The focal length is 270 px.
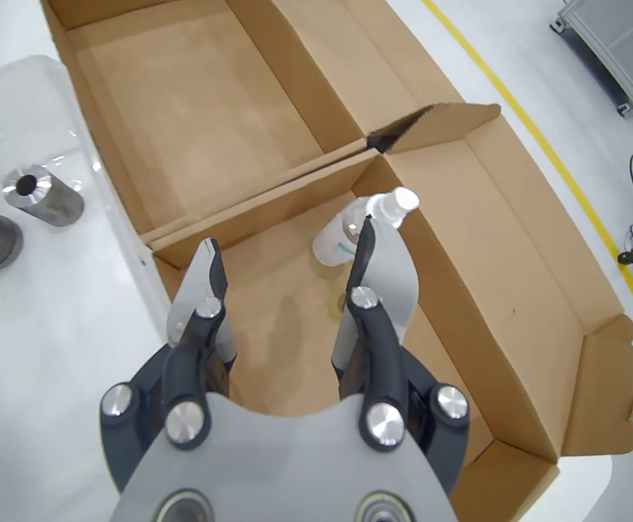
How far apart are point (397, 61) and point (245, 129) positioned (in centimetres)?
28.0

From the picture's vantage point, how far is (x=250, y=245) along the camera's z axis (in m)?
0.266

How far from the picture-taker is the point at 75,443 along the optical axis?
0.203 m

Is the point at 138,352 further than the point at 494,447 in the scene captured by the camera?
No

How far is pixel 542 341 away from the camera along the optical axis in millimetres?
283

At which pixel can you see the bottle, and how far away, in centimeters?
(334,241), 22.5 centimeters

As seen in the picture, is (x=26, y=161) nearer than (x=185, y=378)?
No

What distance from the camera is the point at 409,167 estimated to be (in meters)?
0.260

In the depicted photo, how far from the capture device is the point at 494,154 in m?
0.370

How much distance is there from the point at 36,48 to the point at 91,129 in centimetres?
21.6

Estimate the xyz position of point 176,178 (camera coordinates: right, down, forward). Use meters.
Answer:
(-0.145, -0.084, 0.257)

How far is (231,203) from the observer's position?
0.203 metres

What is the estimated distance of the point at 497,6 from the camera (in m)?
1.715

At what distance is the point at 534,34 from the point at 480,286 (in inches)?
106.47

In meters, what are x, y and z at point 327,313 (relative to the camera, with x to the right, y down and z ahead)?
(0.008, 0.052, 0.275)

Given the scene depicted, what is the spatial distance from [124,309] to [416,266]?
0.282m

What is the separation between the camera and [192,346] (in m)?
0.075

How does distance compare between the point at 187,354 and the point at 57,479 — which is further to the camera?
the point at 57,479
